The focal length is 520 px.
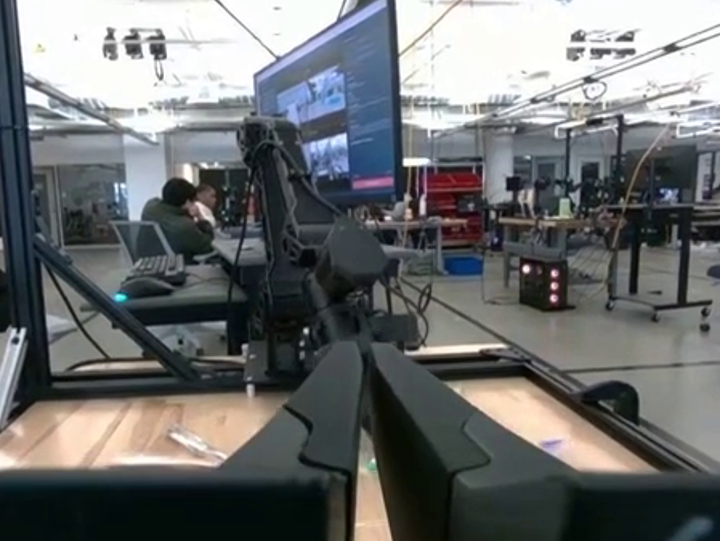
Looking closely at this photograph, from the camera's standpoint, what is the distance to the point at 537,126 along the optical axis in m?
5.63

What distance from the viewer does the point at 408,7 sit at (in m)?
4.93

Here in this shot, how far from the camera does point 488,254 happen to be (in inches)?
250.99

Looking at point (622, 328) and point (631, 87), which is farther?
point (631, 87)

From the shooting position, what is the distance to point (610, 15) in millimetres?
5022

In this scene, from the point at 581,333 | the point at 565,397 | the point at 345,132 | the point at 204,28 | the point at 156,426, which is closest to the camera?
the point at 156,426

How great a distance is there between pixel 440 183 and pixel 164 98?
2950mm

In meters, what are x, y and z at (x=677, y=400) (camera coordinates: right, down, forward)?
(1.713, 0.706, 2.963)

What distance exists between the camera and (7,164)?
2.131 feet

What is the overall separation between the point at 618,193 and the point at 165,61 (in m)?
4.37

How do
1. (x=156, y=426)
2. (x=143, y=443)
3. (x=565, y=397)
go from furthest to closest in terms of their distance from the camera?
(x=565, y=397), (x=156, y=426), (x=143, y=443)

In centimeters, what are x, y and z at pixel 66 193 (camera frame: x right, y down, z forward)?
(-280.8, -73.7, 474.6)

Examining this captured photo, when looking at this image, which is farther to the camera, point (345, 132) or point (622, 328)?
point (622, 328)

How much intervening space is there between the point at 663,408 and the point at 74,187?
495.8 centimetres

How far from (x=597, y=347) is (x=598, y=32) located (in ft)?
10.22

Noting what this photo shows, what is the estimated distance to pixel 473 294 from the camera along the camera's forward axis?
5.63 m

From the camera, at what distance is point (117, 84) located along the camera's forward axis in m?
4.63

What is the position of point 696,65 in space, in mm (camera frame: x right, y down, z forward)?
(3196, -1959, 5251)

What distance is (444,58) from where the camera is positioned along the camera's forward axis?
16.860 feet

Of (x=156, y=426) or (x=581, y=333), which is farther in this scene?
(x=581, y=333)

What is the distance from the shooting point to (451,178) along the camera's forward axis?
574.8 cm

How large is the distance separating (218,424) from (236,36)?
4800mm

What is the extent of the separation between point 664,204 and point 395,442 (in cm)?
528.1
